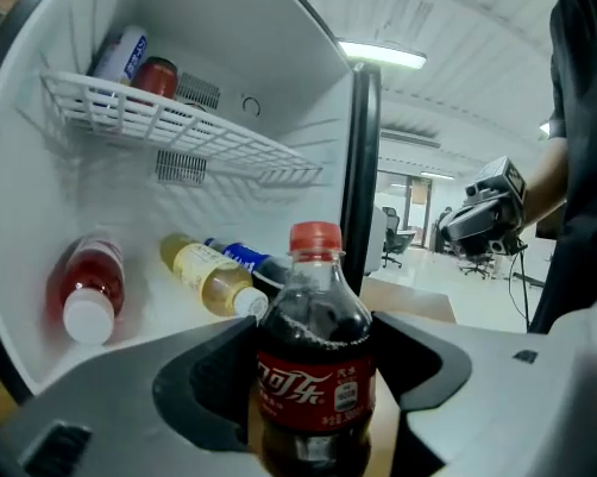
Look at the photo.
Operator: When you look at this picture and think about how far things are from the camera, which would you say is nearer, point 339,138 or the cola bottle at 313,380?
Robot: the cola bottle at 313,380
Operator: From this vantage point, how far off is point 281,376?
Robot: approximately 3.3 in
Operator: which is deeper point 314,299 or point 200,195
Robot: point 200,195
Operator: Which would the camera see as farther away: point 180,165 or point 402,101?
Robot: point 402,101
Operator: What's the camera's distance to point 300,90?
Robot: approximately 11.7 in
